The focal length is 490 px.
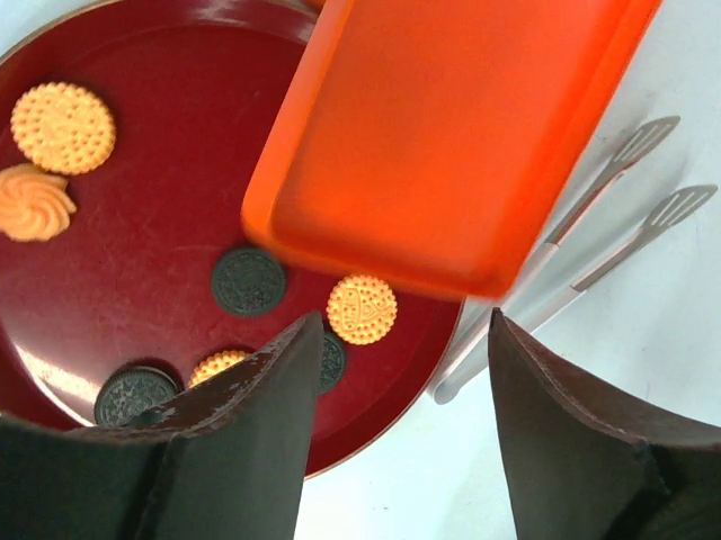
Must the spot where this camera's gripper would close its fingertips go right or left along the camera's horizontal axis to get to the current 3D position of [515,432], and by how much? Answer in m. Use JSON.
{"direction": "right", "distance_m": 0.022}

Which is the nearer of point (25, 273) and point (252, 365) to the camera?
point (252, 365)

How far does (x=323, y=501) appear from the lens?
1.138ft

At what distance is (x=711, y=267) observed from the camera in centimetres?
41.5

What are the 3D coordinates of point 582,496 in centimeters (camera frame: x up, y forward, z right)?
(-3.3, 6.7, 3.2)

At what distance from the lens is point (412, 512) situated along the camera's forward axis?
1.192 feet

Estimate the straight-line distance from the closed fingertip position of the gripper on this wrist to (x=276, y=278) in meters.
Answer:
0.174

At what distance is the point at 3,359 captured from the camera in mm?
289

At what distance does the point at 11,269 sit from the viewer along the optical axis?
0.951 feet

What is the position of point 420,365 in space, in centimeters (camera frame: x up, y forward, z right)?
(-6.7, 34.0, 4.3)

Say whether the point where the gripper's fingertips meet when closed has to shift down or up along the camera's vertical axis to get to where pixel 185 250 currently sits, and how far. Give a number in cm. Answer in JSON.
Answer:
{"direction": "up", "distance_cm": 2.9}

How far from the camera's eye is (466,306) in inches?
14.17

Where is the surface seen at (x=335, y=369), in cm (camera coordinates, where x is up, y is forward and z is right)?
(-6.6, 32.4, -1.6)

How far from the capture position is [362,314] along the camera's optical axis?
12.86 inches

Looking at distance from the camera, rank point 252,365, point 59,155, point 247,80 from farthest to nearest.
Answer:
point 247,80 > point 59,155 > point 252,365

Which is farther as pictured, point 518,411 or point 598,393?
point 518,411

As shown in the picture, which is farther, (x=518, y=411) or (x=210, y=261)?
(x=210, y=261)

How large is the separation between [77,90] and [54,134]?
0.089 feet

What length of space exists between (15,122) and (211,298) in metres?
0.138

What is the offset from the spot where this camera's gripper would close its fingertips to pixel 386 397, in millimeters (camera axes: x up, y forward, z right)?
(-73, 192, 6)

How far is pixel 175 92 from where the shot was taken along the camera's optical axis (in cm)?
30.1

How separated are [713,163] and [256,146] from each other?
1.297ft

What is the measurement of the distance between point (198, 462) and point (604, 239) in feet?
1.295

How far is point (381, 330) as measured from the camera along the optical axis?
331mm

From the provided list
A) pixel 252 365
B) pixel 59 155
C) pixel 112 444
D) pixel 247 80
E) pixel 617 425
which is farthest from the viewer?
pixel 247 80

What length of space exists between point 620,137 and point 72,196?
0.394 m

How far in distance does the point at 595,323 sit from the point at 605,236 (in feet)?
0.240
